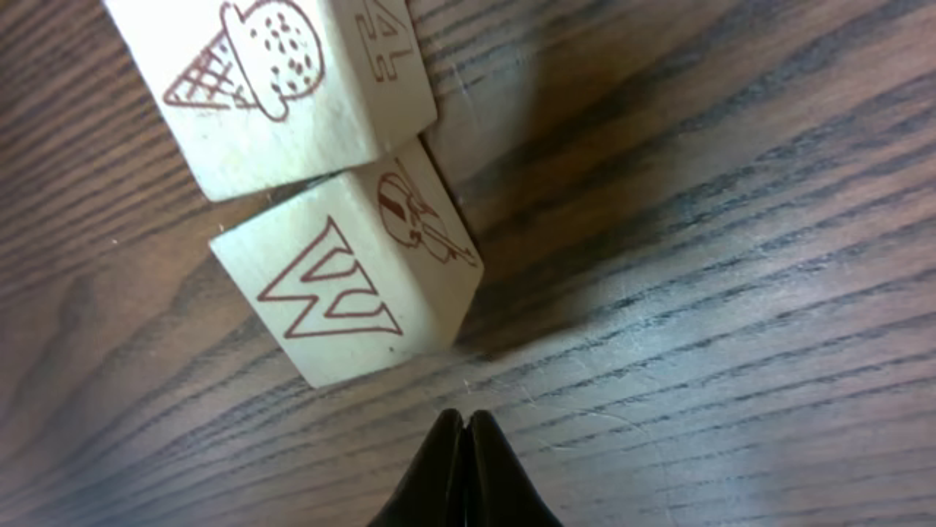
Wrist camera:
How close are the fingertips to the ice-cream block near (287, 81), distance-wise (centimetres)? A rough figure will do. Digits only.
7
